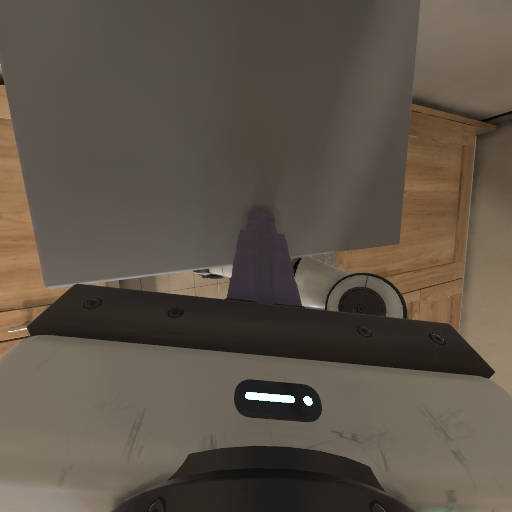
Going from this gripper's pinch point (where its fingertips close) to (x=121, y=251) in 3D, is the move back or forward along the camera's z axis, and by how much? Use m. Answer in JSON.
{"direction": "back", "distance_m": 0.035}

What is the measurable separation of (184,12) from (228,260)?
17.9cm

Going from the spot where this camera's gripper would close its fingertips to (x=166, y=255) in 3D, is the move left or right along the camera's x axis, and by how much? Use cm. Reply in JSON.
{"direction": "left", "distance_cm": 7.2}

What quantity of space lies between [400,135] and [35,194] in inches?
13.47

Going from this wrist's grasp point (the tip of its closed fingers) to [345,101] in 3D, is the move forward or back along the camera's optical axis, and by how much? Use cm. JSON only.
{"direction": "forward", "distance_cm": 2.8}

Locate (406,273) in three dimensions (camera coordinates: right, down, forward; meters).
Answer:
(0.511, 0.059, 0.812)

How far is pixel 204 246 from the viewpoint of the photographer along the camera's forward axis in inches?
7.75

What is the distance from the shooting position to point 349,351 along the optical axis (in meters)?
0.067

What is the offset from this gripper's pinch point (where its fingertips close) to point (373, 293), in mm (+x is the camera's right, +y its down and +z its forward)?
(124, 68, 53)

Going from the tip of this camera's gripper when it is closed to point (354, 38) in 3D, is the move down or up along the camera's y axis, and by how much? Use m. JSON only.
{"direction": "up", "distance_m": 0.179}

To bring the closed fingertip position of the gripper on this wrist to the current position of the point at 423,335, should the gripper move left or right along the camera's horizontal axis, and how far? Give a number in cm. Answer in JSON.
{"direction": "right", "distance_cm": 5.1}

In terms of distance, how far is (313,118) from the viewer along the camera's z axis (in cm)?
22.2

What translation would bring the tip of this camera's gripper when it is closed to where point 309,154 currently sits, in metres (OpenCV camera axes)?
(0.047, -0.068, 0.020)

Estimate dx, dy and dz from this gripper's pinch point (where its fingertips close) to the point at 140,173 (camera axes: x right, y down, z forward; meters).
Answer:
(-0.085, -0.030, -0.038)

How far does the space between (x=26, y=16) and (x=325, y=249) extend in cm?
26.6

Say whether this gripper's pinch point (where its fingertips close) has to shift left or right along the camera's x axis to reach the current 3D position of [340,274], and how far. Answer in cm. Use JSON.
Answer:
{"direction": "right", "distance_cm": 10.4}

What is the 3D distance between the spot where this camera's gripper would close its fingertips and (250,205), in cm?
1.8

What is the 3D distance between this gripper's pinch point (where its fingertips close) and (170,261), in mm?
79

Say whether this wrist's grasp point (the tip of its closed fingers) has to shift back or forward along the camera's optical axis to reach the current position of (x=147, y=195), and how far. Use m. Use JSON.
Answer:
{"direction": "back", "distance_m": 0.034}

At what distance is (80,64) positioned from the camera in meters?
0.146
